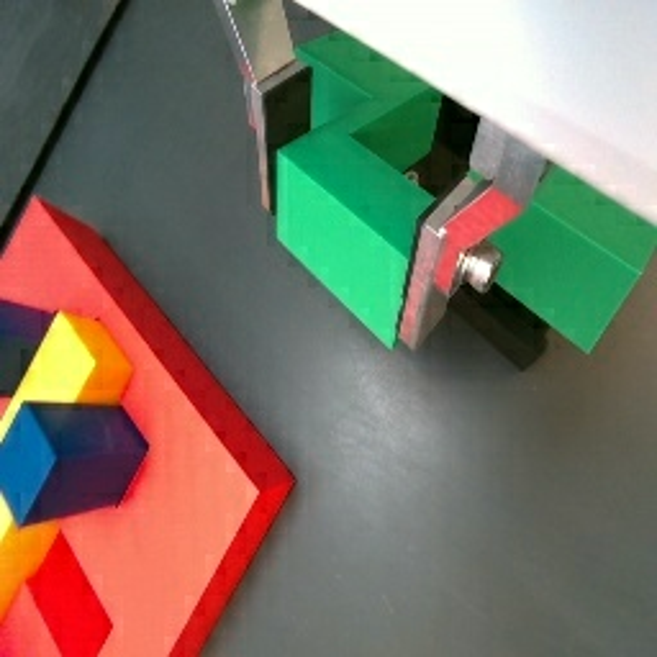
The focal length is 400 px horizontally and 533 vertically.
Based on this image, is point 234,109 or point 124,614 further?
point 234,109

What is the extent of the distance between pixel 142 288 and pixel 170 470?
129 millimetres

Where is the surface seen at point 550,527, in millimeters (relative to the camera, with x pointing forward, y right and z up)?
(206, 119, -76)

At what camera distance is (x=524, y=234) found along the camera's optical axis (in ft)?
0.52

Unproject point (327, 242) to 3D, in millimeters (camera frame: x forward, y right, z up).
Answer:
(151, 2, 25)

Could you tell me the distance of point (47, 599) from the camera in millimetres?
242

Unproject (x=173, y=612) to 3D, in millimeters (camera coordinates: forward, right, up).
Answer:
(208, -77, -110)

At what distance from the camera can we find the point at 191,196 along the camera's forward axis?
305mm

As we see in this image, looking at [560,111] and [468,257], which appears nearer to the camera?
[560,111]

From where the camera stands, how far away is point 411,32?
0.07 metres

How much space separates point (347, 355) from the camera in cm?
25.1

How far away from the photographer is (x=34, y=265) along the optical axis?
27.1 cm

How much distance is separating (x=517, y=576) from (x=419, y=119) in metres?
0.18

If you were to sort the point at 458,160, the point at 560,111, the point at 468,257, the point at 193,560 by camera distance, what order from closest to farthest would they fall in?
the point at 560,111
the point at 468,257
the point at 193,560
the point at 458,160

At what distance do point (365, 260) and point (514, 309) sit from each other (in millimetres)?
102

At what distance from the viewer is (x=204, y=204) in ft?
0.99

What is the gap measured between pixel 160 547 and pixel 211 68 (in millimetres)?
264

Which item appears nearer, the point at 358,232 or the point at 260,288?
the point at 358,232

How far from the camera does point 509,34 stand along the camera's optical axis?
0.06 meters

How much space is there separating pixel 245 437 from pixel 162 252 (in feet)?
0.45

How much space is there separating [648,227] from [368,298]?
0.11m

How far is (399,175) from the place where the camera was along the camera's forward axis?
0.15 meters

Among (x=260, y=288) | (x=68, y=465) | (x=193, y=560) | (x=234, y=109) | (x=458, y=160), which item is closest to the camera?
(x=68, y=465)
